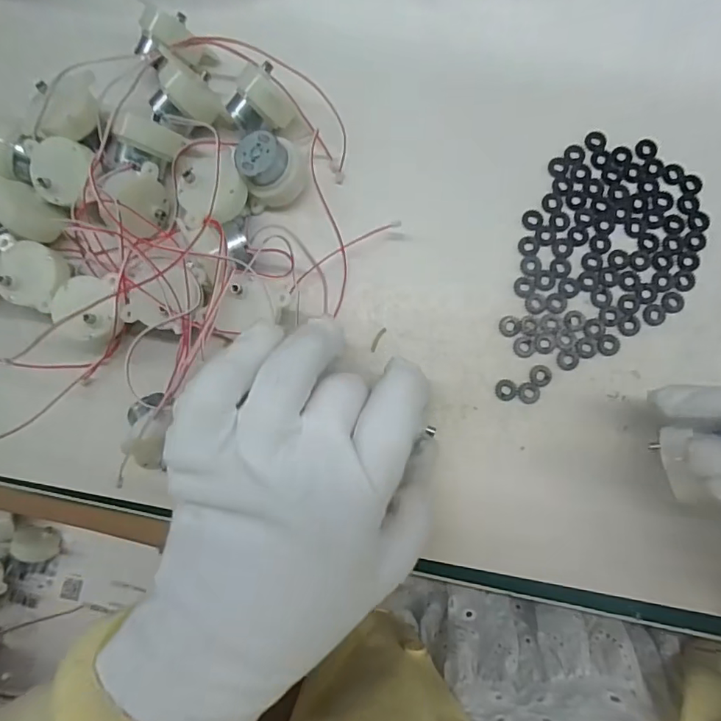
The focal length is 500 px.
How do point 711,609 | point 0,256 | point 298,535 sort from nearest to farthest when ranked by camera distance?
point 298,535
point 711,609
point 0,256

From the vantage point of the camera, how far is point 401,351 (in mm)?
256

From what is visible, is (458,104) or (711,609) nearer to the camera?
(711,609)

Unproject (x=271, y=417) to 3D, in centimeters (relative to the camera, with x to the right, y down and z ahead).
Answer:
(-3.3, 2.1, 18.6)

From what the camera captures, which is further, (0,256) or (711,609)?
(0,256)

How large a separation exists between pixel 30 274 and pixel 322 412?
0.167 metres

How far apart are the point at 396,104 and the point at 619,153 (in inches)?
4.63

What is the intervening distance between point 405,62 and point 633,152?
0.127 metres

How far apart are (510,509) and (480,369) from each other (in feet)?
0.228

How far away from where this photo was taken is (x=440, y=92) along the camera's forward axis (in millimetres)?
261

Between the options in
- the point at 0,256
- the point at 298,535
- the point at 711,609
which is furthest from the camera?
the point at 0,256

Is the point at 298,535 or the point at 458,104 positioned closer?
the point at 298,535

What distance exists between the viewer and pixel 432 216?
261 mm

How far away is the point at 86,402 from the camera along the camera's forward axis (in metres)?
0.261

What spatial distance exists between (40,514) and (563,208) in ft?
1.357

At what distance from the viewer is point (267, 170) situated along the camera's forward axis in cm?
24.2

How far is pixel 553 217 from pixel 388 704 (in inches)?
9.90

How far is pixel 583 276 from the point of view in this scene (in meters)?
0.251

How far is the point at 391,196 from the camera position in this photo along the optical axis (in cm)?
26.4

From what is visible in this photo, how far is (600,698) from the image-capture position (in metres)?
0.232

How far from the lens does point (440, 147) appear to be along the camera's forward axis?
0.263m

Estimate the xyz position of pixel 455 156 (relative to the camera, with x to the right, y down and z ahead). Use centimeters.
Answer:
(5.0, -10.7, 26.2)

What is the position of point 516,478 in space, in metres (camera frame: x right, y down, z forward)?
(0.077, 0.058, 0.244)
